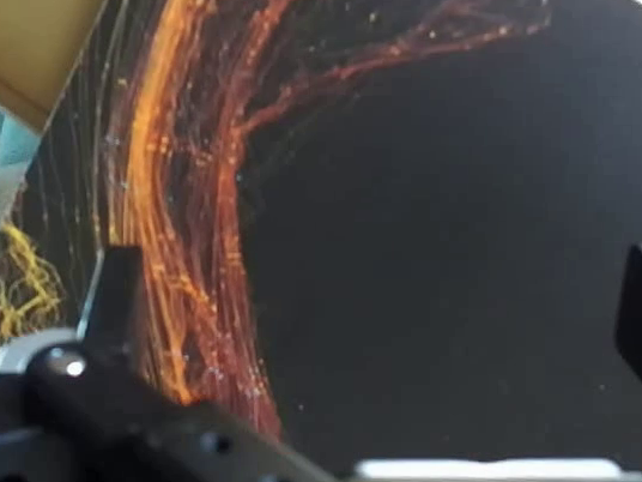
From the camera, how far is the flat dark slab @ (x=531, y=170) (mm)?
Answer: 210 millimetres
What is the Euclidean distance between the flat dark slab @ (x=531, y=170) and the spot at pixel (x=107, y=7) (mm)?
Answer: 107 millimetres
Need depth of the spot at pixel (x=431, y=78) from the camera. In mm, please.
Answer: 206 millimetres
